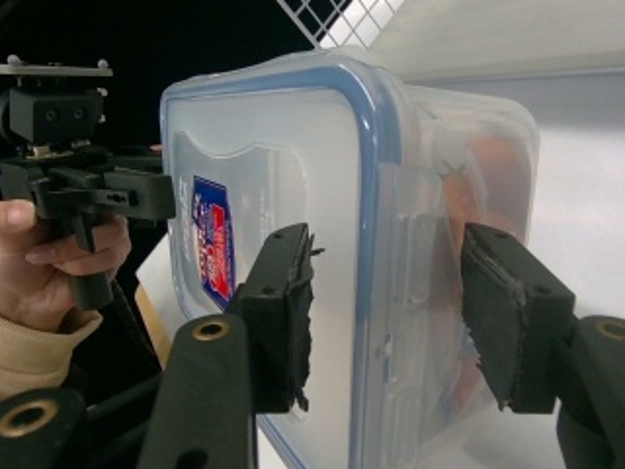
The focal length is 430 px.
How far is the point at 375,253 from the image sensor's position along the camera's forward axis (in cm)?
8.2

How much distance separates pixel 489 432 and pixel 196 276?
17.1cm

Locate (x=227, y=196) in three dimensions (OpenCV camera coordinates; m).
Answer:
(-0.038, -0.017, 0.198)

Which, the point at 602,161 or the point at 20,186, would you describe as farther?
the point at 20,186

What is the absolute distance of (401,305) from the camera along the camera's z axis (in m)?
0.086

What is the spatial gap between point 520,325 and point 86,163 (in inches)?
11.48

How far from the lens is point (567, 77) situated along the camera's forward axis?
0.226m

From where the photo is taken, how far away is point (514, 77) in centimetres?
25.3

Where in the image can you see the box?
[270, 147]

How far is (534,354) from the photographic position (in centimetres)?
6.9

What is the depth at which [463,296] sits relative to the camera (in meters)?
0.092

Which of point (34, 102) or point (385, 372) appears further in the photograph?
point (34, 102)

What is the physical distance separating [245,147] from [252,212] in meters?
0.026

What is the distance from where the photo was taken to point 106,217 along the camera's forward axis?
297mm

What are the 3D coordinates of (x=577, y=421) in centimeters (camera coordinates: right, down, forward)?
(4.1, 2.9, 6.2)

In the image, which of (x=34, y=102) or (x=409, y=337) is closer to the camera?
(x=409, y=337)

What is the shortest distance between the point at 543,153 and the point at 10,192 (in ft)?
0.997

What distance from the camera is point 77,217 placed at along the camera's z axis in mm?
251
